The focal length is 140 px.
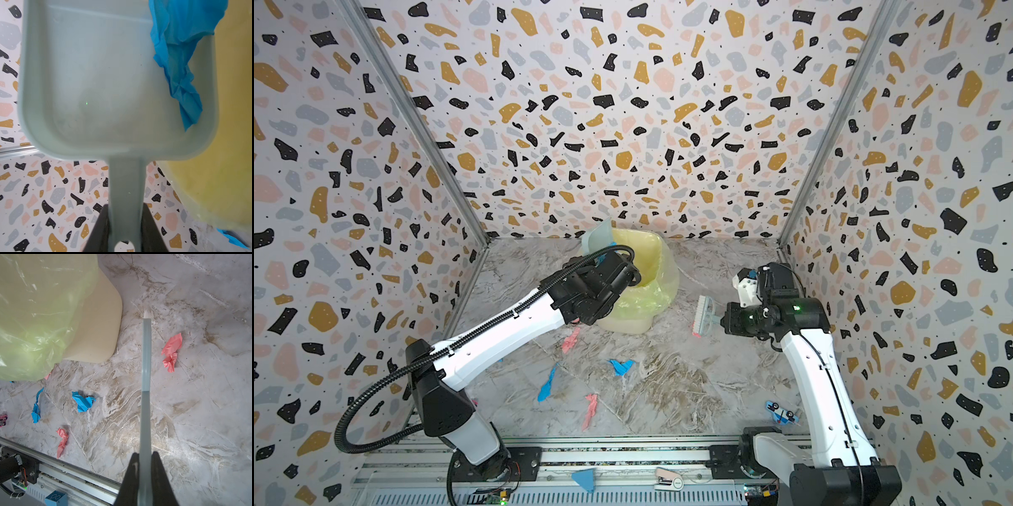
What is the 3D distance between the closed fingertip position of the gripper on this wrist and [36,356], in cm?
15.9

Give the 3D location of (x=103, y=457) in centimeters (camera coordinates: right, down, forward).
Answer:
(-5.5, 18.9, 38.1)

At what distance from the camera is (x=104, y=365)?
0.387 m

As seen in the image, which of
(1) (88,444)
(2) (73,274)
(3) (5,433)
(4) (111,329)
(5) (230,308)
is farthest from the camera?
(3) (5,433)

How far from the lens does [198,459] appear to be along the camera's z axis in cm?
26.8

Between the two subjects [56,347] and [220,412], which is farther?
[220,412]

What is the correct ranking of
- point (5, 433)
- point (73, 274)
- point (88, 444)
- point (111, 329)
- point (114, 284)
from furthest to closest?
point (5, 433) > point (88, 444) > point (114, 284) > point (111, 329) > point (73, 274)

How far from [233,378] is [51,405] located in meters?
0.502

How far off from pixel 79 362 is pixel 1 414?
0.427 meters

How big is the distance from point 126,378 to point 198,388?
0.168 metres

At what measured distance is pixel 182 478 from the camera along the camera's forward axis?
0.925 feet

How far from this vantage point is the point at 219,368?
0.827 feet

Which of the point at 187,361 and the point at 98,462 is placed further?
the point at 98,462

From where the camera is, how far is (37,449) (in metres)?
0.513

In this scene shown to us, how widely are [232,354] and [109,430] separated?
32.1 cm

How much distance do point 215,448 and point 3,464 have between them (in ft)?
2.040

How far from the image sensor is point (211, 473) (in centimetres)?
25.6

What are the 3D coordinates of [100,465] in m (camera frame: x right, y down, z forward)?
(-0.063, 0.209, 0.386)

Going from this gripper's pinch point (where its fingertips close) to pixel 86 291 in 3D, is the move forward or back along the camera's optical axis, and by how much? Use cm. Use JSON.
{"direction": "forward", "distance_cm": 8.9}

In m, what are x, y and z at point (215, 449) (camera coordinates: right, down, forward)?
(0.173, 0.125, 0.252)

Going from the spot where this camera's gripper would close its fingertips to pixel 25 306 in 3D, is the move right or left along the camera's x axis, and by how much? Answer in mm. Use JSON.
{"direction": "left", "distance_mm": 114}

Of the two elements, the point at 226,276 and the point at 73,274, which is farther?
the point at 226,276

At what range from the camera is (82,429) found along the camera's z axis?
420 millimetres

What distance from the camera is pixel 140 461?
82 millimetres

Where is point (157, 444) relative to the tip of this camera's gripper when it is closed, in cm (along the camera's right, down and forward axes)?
(6.0, 8.4, 21.6)

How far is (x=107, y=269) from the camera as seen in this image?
388mm

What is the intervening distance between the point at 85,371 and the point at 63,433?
7.12 inches
